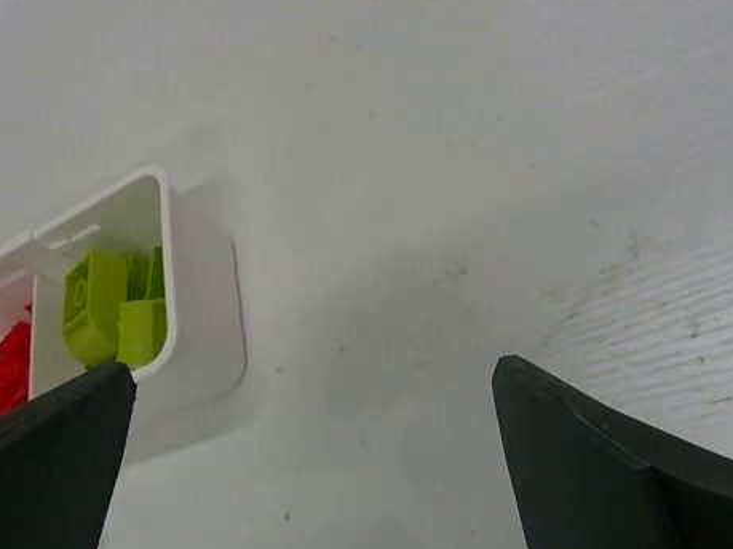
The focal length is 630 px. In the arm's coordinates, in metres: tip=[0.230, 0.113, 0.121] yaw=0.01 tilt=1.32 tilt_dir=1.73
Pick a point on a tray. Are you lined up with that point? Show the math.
Tray: pixel (205, 305)
Where the gripper would land if lowered straight down: (466, 439)
Gap right in the image ≈ -0.096 m
Gap up in the image ≈ 0.061 m
Image right, in the arm's axes = (cos(yaw), sin(yaw)) = (cos(0.01), sin(0.01)) = (1.000, 0.010)
Image up, in the arm's axes = (-sin(yaw), cos(yaw)) = (-0.010, 1.000)
Move = gap right × image right + gap up × image up = -0.096 × (1.000, 0.010) + 0.061 × (-0.010, 1.000) = (-0.097, 0.060) m
Target = tip + move = (0.230, 0.113) + (-0.097, 0.060) = (0.133, 0.173) m
Distance to move = √((-0.097)² + 0.060²) = 0.114 m
Lined up (within 0.02 m)? 0.114 ≥ 0.02, so no
